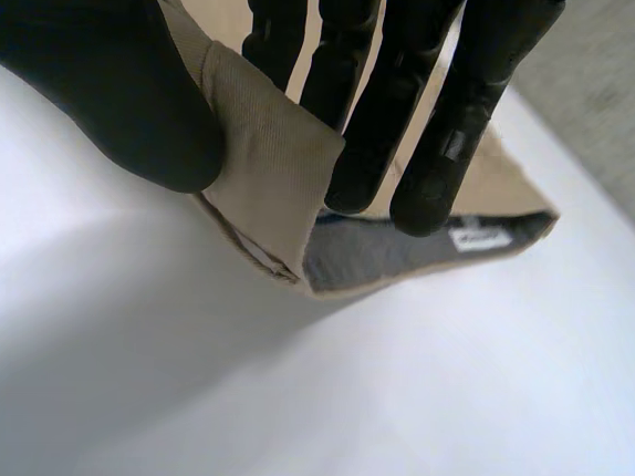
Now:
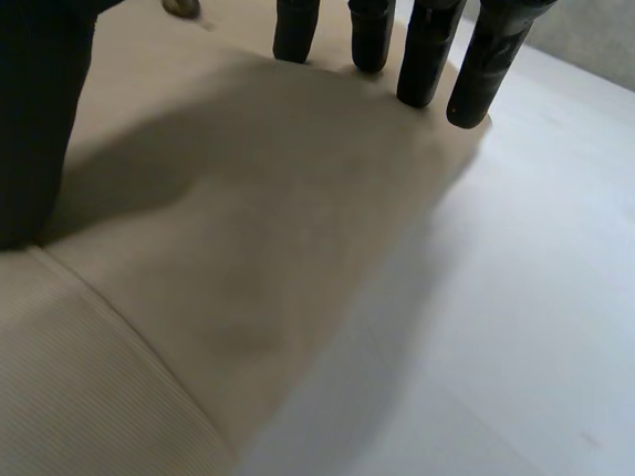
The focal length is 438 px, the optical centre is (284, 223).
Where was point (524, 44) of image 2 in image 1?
[460, 30]
